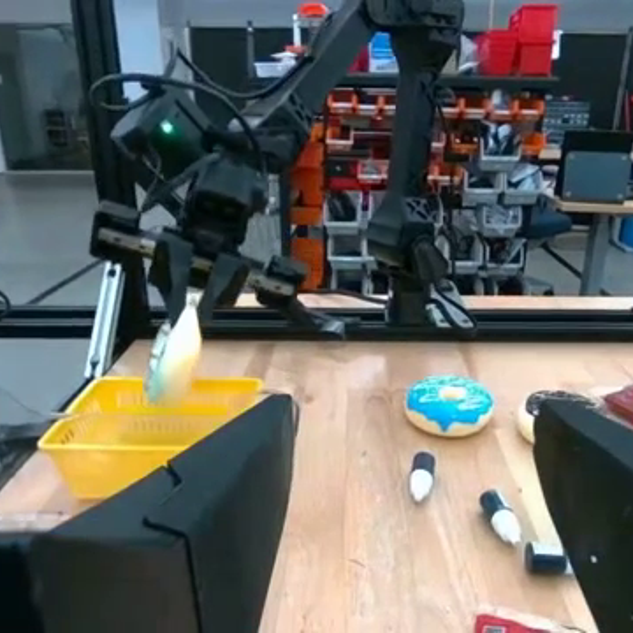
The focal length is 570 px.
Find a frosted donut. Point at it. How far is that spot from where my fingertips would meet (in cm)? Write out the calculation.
Where the fingertips would meet: pixel (411, 415), depth ≈ 10.9 cm
Frosted donut: pixel (449, 403), depth ≈ 53.1 cm
Forward = object depth − fingertip depth = 53.1 − 10.9 = 42.2 cm
Right of the fingertips ≈ 7.7 cm
Down from the fingertips ≈ 6.1 cm
Total distance = √(forward² + right² + down²) = √(42.2² + 7.7² + 6.1²) = 43.3 cm
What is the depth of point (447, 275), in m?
0.771
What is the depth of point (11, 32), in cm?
468.0
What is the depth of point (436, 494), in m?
0.454
